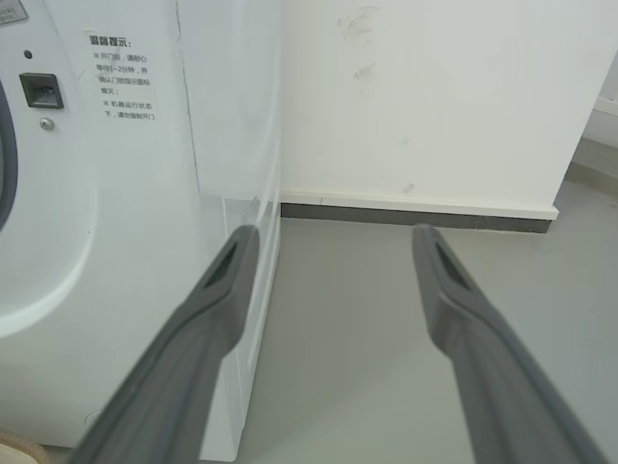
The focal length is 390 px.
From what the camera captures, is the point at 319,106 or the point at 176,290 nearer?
the point at 176,290

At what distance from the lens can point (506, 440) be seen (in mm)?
62

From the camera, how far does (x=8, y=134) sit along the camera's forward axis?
0.279 metres

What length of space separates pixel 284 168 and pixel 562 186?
2.990 ft

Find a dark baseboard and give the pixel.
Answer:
(417, 216)

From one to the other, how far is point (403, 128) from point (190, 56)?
2.283ft

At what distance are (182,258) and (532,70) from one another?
2.652 feet

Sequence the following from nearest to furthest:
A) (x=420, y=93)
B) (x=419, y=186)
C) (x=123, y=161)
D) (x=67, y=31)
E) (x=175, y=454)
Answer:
(x=175, y=454), (x=67, y=31), (x=123, y=161), (x=420, y=93), (x=419, y=186)

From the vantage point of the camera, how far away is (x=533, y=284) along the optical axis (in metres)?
0.833

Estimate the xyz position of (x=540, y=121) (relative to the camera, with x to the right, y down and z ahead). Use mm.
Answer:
(515, -247, 821)

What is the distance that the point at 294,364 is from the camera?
662 millimetres

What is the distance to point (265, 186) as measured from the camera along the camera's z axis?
23.45 inches

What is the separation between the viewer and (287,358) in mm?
672

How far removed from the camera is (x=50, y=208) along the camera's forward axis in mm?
313

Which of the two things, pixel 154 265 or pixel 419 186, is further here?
pixel 419 186

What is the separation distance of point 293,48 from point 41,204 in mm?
619

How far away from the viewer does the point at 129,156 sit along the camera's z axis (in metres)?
0.257

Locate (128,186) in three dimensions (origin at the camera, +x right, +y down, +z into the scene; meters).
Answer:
(-0.123, -0.032, 0.271)
